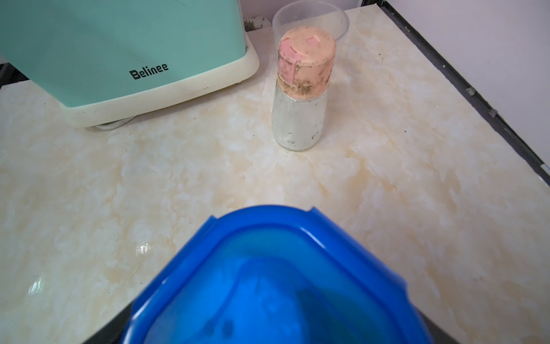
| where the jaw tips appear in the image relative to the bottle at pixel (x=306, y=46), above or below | below |
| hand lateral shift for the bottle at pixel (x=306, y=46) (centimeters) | 2.9 to the right |
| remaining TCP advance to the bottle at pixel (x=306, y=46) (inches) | 4.6 |
